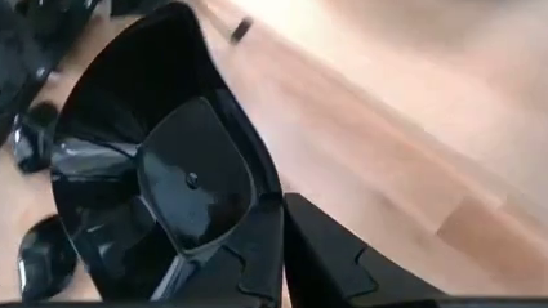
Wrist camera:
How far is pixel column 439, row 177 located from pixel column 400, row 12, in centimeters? 16.3 cm
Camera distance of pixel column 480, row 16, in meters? 0.195 m
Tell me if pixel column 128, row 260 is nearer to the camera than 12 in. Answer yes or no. yes
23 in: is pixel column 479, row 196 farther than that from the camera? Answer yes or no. no
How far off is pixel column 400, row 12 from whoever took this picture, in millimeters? 211 mm
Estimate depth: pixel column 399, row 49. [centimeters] 20.8 cm
